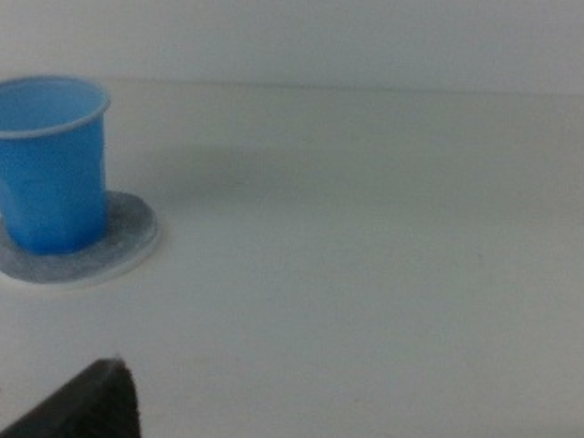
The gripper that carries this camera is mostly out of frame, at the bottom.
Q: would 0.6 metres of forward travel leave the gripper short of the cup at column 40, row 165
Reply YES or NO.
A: NO
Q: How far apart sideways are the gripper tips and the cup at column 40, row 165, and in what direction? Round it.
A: left 0.15 metres
